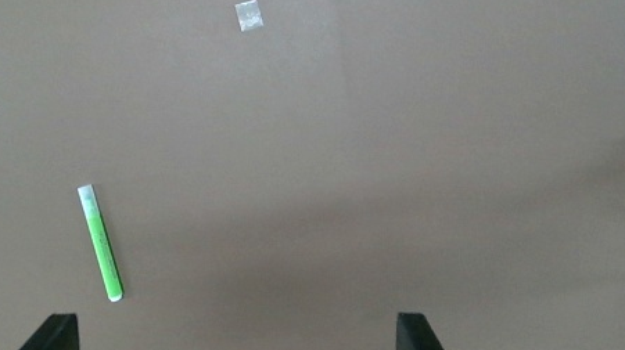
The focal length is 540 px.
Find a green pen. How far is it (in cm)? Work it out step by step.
Position in the image: (89, 198)
Opposite edges: (84, 187), (118, 300)
Size in the image = √((118 − 84)² + (300 − 187)²) = 118 px
Real size ≈ 13.1 cm
Depth = focal length × real size / size in the image = 540 × 13.1 / 118 = 59.9 cm
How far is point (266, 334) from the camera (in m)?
0.59
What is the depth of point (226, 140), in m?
0.58
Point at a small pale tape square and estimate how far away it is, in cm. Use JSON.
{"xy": [248, 11], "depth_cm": 57.4}
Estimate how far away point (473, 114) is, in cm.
56.9
